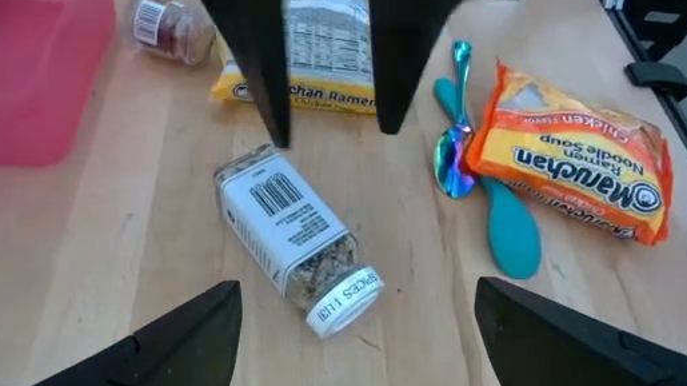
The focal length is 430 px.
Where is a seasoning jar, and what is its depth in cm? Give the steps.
Position in the image: (299, 241)
Endpoints: (260, 266), (330, 210)
Span in pixels = √((330 − 260)² + (266 − 210)²) = 90 px
Physical span ≈ 4.9 cm
Distance = focal length × physical span ÷ span in pixels = 430 × 4.9 ÷ 90 = 23.4 cm
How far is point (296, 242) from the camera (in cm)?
22.0
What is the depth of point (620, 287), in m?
0.282
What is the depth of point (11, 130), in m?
0.239
